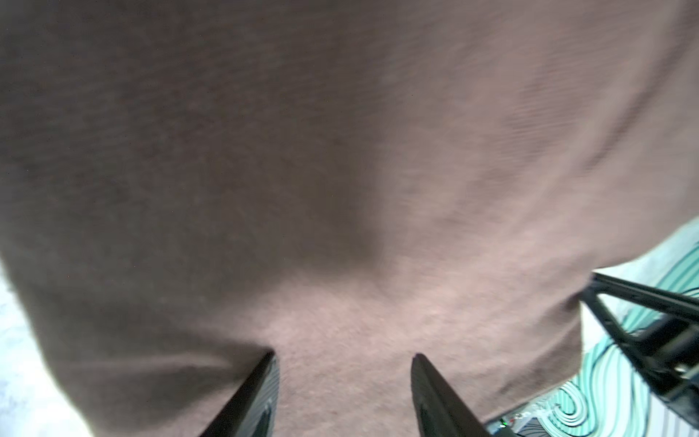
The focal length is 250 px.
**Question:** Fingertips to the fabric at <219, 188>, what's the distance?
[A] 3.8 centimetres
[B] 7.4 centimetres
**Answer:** [B]

